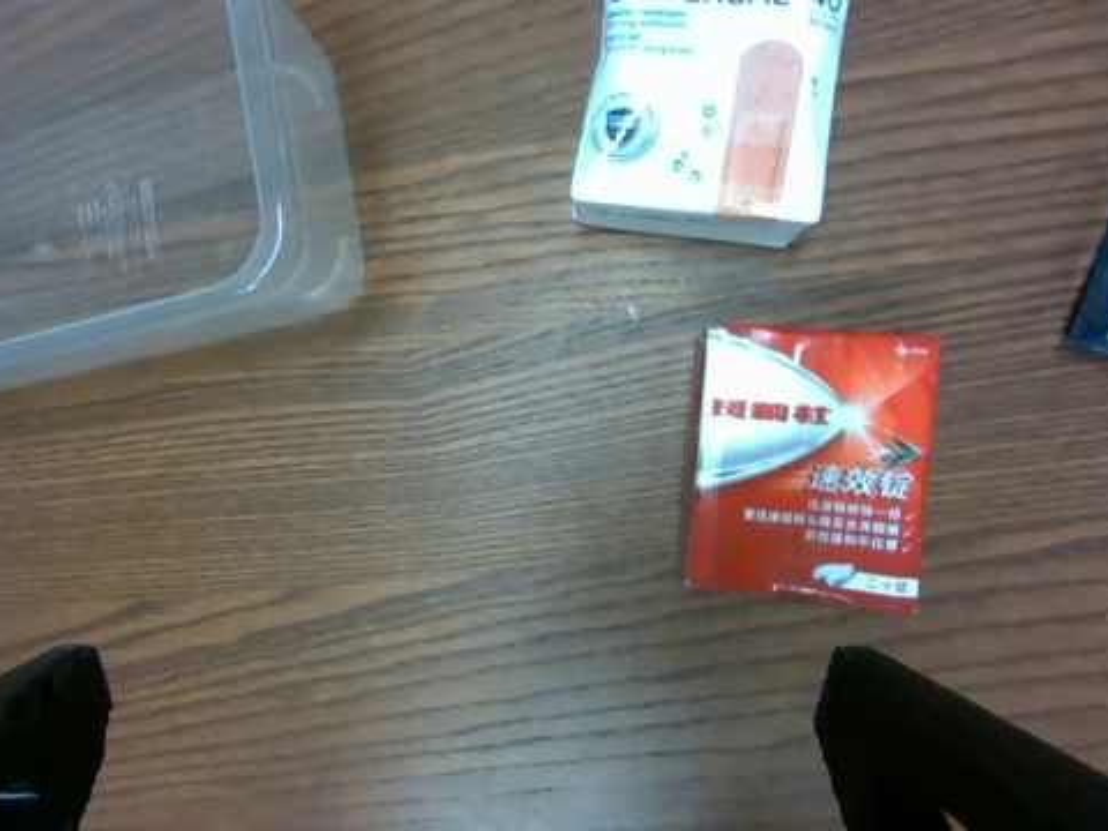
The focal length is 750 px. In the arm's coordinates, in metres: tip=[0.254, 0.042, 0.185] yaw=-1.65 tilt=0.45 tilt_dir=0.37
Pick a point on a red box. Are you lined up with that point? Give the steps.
Red box: pixel (815, 416)
Spot straight below the gripper: (562, 493)
Offset right in the image ≈ 0.082 m
Offset up in the image ≈ 0.031 m
Image right, in the arm's axes = (cos(yaw), sin(yaw)) = (cos(-1.65), sin(-1.65)) = (-0.079, -0.997)
Image up, in the arm's axes = (-sin(yaw), cos(yaw)) = (0.997, -0.079)
Move = offset right · image right + offset up · image up = 0.082 · (-0.079, -0.997) + 0.031 · (0.997, -0.079) = (0.024, -0.084) m
Target = tip + move = (0.254, 0.042) + (0.024, -0.084) = (0.278, -0.042) m
Length of the move = √(0.024² + (-0.084)²) = 0.087 m
Lined up (within 0.02 m)? 0.087 ≥ 0.02, so no
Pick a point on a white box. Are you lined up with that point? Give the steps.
White box: pixel (702, 153)
Spot straight below the gripper: (562, 493)
Offset right in the image ≈ 0.046 m
Offset up in the image ≈ 0.114 m
Image right, in the arm's axes = (cos(yaw), sin(yaw)) = (cos(-1.65), sin(-1.65)) = (-0.079, -0.997)
Image up, in the arm's axes = (-sin(yaw), cos(yaw)) = (0.997, -0.079)
Move = offset right · image right + offset up · image up = 0.046 · (-0.079, -0.997) + 0.114 · (0.997, -0.079) = (0.110, -0.055) m
Target = tip + move = (0.254, 0.042) + (0.110, -0.055) = (0.364, -0.013) m
Length of the move = √(0.110² + (-0.055)²) = 0.123 m
Lined up (within 0.02 m)? 0.123 ≥ 0.02, so no
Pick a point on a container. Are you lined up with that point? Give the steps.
Container: pixel (72, 158)
Spot straight below the gripper: (562, 493)
Offset right in the image ≈ -0.219 m
Offset up in the image ≈ 0.143 m
Image right, in the arm's axes = (cos(yaw), sin(yaw)) = (cos(-1.65), sin(-1.65)) = (-0.079, -0.997)
Image up, in the arm's axes = (-sin(yaw), cos(yaw)) = (0.997, -0.079)
Move = offset right · image right + offset up · image up = -0.219 · (-0.079, -0.997) + 0.143 · (0.997, -0.079) = (0.160, 0.207) m
Target = tip + move = (0.254, 0.042) + (0.160, 0.207) = (0.414, 0.249) m
Length of the move = √(0.160² + 0.207²) = 0.262 m
Lined up (within 0.02 m)? 0.262 ≥ 0.02, so no
